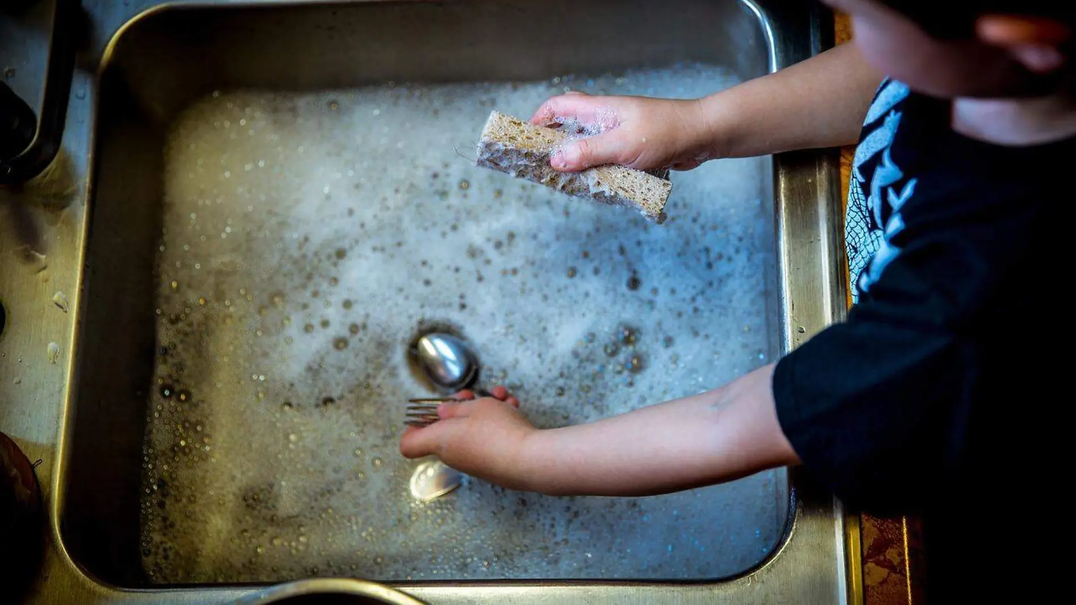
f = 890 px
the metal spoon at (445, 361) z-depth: 58 centimeters
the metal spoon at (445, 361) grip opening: 4 centimeters
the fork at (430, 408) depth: 57 centimeters
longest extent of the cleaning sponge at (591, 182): 11 centimeters
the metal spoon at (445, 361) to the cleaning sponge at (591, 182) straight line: 16 centimeters
